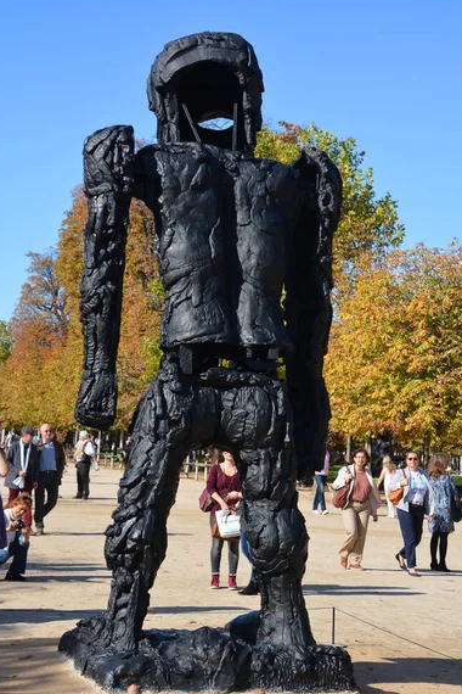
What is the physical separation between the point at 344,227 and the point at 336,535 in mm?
19836

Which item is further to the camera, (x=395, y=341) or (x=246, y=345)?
(x=395, y=341)

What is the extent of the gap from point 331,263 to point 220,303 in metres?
0.87

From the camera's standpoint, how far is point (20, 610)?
28.7 ft

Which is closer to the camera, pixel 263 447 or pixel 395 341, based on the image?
pixel 263 447

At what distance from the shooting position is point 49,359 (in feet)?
203

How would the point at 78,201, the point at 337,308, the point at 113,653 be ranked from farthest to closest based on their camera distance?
the point at 78,201, the point at 337,308, the point at 113,653

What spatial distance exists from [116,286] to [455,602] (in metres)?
6.78

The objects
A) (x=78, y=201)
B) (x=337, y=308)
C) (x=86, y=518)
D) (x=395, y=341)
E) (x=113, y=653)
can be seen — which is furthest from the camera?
(x=78, y=201)

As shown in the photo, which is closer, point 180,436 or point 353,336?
point 180,436

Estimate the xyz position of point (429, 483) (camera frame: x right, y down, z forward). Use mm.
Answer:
(2739, 1885, 14304)

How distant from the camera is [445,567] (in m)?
14.4

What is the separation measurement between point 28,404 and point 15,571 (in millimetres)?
54547

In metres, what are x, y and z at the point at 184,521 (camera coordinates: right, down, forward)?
(-0.94, 3.50, 20.84)

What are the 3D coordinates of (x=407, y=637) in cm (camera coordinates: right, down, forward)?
(138, 227, 811)

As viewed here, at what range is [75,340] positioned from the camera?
164 feet

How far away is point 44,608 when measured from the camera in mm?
8992

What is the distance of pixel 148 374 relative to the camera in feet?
113

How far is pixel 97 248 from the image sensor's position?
18.7ft

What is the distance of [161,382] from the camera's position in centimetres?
562

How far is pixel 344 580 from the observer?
12.3 meters

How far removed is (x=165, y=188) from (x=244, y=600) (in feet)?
17.7

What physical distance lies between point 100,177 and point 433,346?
2374 centimetres
